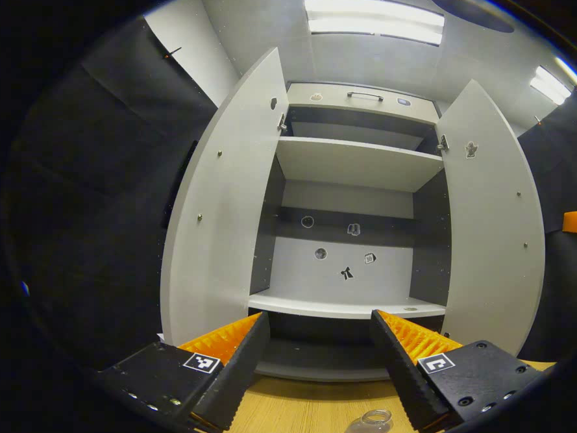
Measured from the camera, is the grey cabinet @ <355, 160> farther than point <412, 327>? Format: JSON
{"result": true}

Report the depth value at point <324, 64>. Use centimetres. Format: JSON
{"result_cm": 146.6}

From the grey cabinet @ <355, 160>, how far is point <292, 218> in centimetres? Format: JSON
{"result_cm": 29.7}

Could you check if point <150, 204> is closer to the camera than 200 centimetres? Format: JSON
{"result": true}

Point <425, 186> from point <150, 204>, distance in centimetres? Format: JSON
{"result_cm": 107.9}

